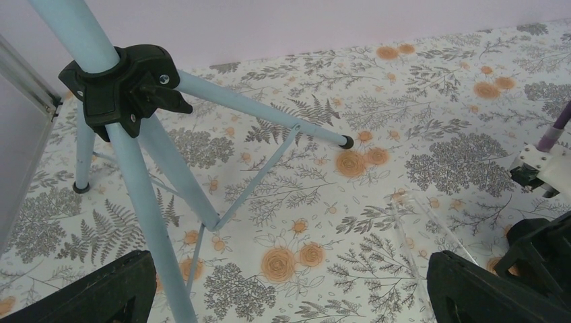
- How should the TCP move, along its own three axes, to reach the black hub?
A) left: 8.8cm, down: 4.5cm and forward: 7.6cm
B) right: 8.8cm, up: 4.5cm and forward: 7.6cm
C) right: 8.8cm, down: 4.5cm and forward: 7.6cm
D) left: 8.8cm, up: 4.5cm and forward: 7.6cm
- D) left: 8.8cm, up: 4.5cm and forward: 7.6cm
